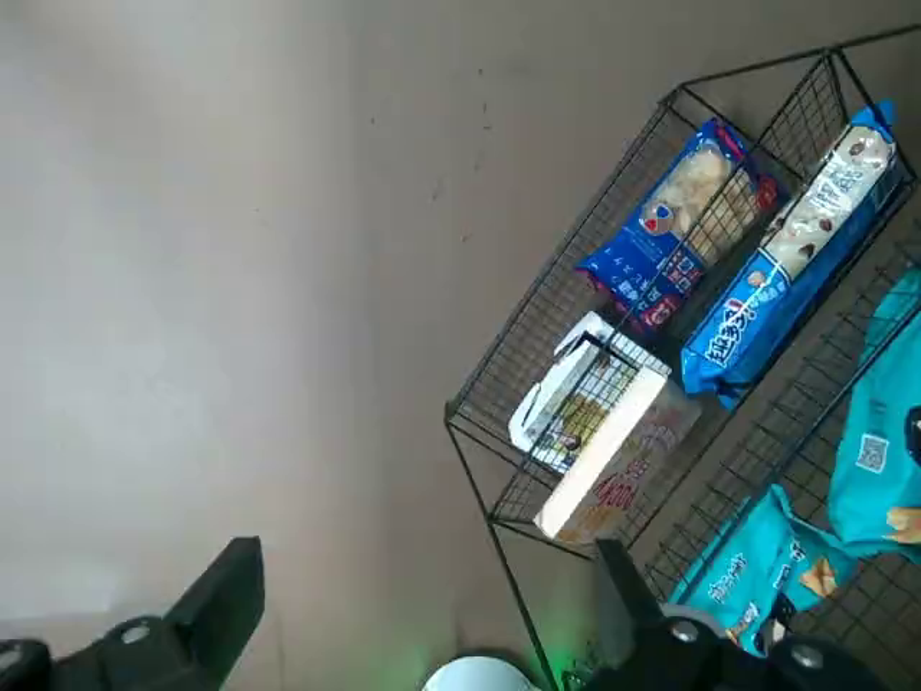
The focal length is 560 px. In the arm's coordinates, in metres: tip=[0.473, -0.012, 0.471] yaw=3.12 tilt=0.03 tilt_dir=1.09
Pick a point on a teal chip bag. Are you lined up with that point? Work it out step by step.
Teal chip bag: at (874, 495)
Where the gripper would land: (462, 336)
Error right in the image: about 0.184 m
Error up in the image: about -0.022 m
Image right, in the arm's axes = (cos(yaw), sin(yaw)) = (cos(3.12), sin(3.12)) = (-1.000, 0.022)
Image up, in the arm's axes = (-sin(yaw), cos(yaw)) = (-0.022, -1.000)
Move = error right * image right + error up * image up = 0.184 * (-1.000, 0.022) + (-0.022) * (-0.022, -1.000) = (-0.184, 0.026) m
Target = tip + move = (0.473, -0.012) + (-0.184, 0.026) = (0.289, 0.014) m
Length of the move = sqrt((-0.184)^2 + 0.026^2) = 0.186 m
Lined up (within 0.02 m)? 0.186 >= 0.02, so no
